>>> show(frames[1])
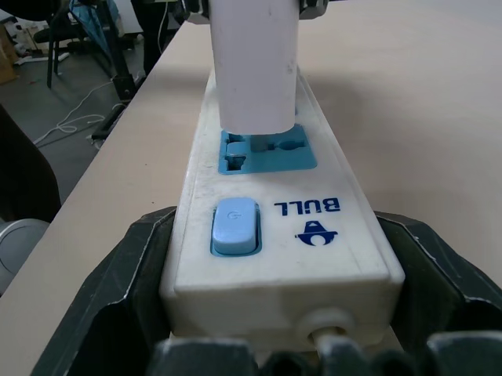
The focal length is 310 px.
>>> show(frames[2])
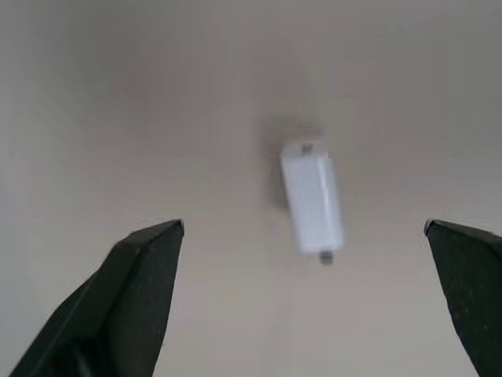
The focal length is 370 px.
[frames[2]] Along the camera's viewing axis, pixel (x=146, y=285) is 7.4 cm out.
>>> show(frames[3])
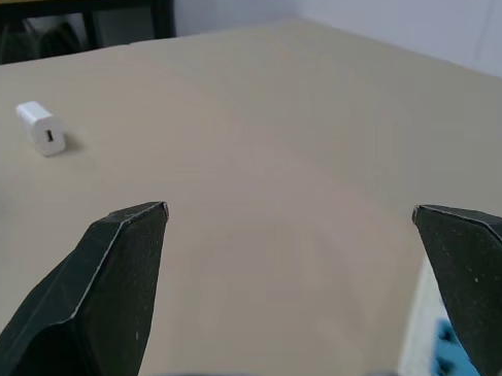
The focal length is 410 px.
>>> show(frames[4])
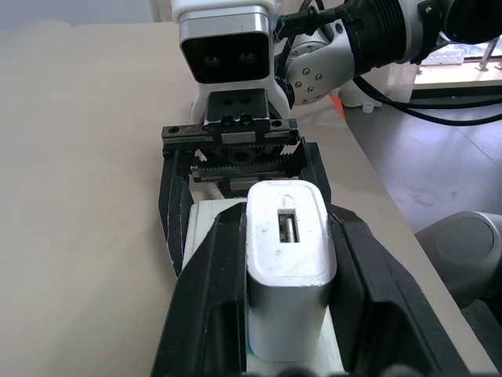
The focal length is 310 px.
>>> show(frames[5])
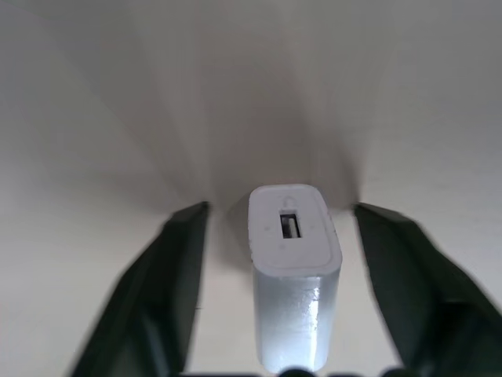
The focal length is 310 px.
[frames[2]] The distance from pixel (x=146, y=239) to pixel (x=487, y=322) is 7.3 cm.
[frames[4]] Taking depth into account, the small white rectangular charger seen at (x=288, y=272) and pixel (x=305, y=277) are 0.4 cm apart.
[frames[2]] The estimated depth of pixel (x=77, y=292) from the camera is 6.7 cm.
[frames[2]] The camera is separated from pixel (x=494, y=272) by 7.1 cm.
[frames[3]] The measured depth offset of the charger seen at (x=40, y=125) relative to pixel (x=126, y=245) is 28.8 cm.
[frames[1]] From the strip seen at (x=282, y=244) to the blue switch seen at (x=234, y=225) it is 1.2 cm.
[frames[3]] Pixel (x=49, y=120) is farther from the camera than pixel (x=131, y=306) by 29.1 cm.
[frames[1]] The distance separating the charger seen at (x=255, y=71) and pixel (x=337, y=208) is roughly 4.0 cm.
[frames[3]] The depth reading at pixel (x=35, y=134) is 36.7 cm.
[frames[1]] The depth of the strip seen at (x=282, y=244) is 7.2 cm.
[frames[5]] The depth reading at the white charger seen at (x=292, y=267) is 8.1 cm.
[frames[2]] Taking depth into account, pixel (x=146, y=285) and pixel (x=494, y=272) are 6.9 cm apart.
